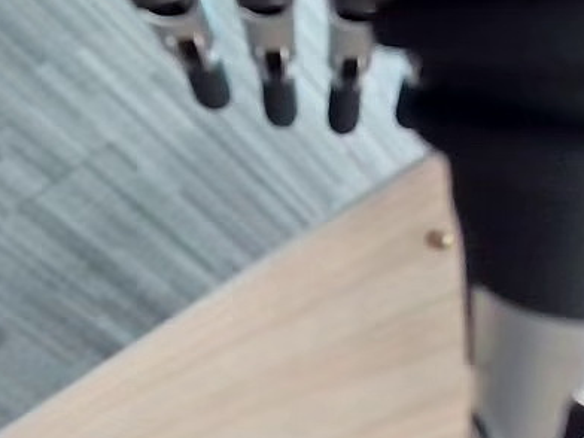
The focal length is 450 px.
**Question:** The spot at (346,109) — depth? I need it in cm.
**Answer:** 21.2 centimetres

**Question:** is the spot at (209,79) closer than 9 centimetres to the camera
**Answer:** no

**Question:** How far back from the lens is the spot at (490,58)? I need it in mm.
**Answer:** 45 millimetres

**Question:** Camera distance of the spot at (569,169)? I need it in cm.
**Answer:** 4.5 centimetres

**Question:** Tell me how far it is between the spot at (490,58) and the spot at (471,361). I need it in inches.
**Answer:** 2.1 inches

